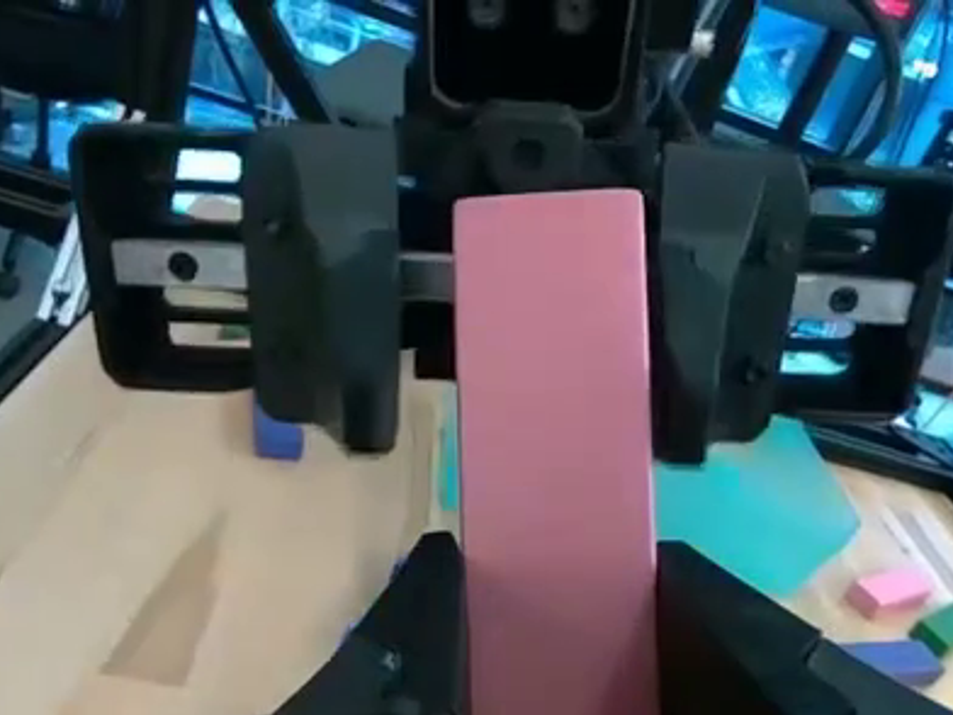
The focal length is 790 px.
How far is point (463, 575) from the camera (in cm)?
9.6
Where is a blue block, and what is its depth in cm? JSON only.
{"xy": [920, 667], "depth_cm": 46.5}
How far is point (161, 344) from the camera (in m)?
0.177
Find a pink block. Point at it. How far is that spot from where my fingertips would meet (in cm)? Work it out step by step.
Where the fingertips would meet: at (596, 573), depth ≈ 10.9 cm
Pink block: at (550, 246), depth ≈ 10.2 cm
Ahead = object depth - fingertip depth = 10.2 - 10.9 = -0.7 cm
Right of the fingertips ≈ -0.7 cm
Down from the fingertips ≈ -4.3 cm
Total distance = √(ahead² + right² + down²) = √((-0.7)² + (-0.7)² + (-4.3)²) = 4.4 cm
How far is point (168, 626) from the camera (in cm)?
32.4
